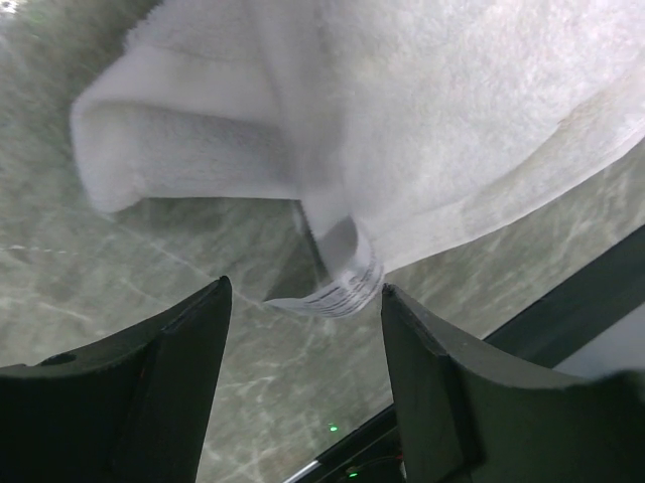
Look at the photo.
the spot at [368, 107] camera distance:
14 cm
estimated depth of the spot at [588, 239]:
28 cm
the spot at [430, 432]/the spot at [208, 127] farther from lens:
The spot at [208, 127]
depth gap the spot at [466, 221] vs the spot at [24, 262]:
5 cm
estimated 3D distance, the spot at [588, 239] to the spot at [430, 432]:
27 cm
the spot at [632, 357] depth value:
46 cm
